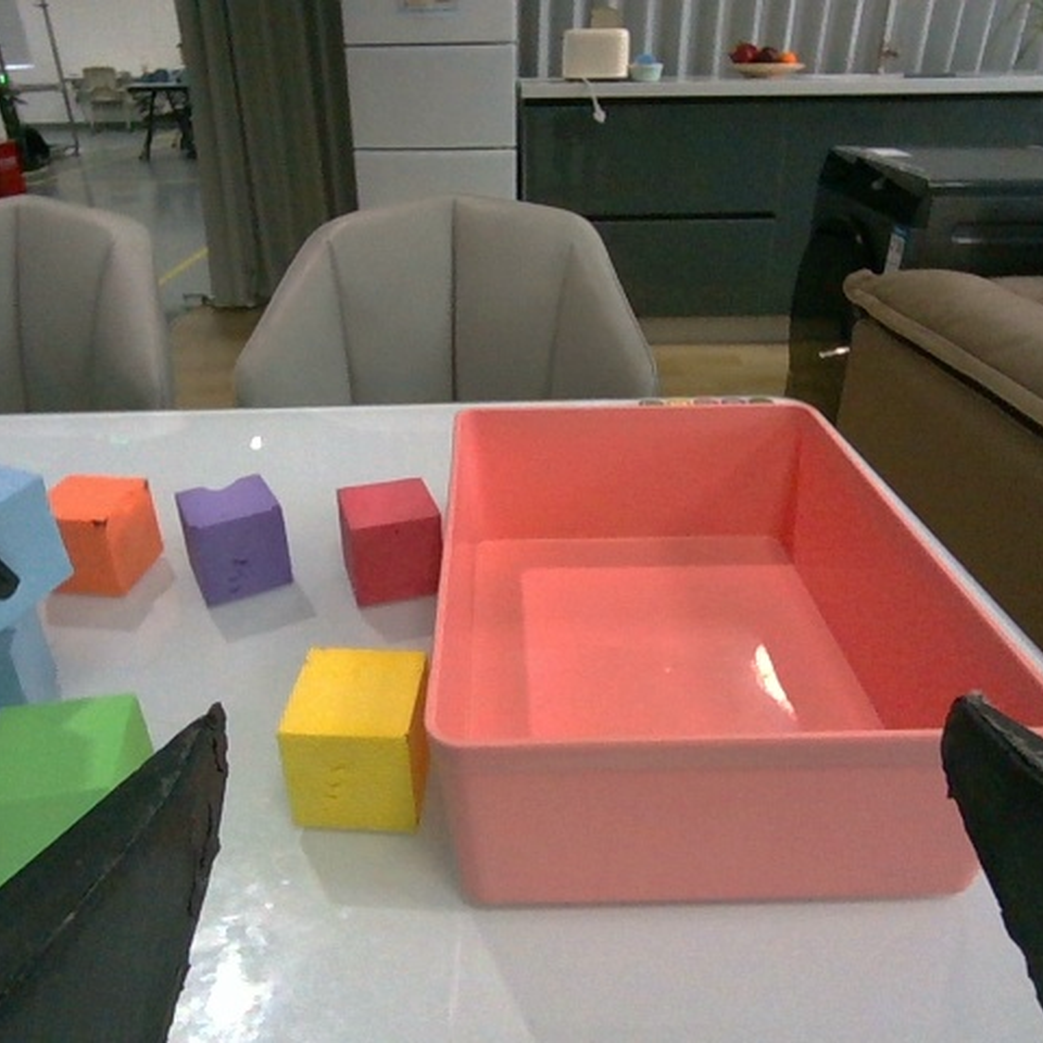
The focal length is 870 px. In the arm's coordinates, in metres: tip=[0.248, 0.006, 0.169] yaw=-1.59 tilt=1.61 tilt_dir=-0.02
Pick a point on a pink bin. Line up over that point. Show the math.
Pink bin: at (696, 813)
Going straight down, the gripper lands: below the picture
Error right in the picture ≈ 0.071 m
Error up in the picture ≈ 0.168 m
Picture right, in the arm's axes = (cos(yaw), sin(yaw)) = (cos(-1.59), sin(-1.59)) = (-0.019, -1.000)
Picture up, in the arm's axes = (-sin(yaw), cos(yaw)) = (1.000, -0.019)
Move = error right × picture right + error up × picture up = 0.071 × (-0.019, -1.000) + 0.168 × (1.000, -0.019) = (0.167, -0.074) m
New position = tip + move = (0.248, 0.006) + (0.167, -0.074) = (0.415, -0.068) m
Distance to move = √(0.167² + (-0.074)²) = 0.183 m
Lined up to begin with (within 0.02 m)? 0.183 ≥ 0.02, so no
